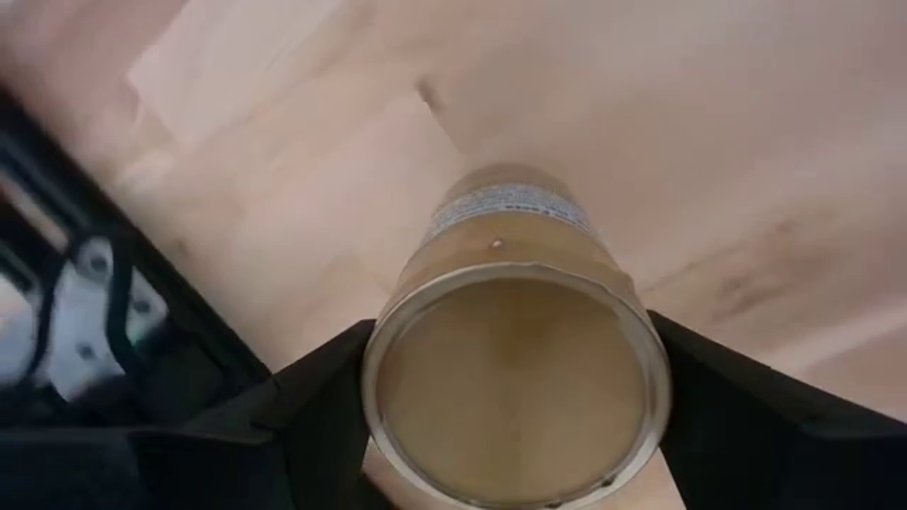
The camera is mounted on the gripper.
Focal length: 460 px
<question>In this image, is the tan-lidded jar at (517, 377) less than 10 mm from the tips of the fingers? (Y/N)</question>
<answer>N</answer>
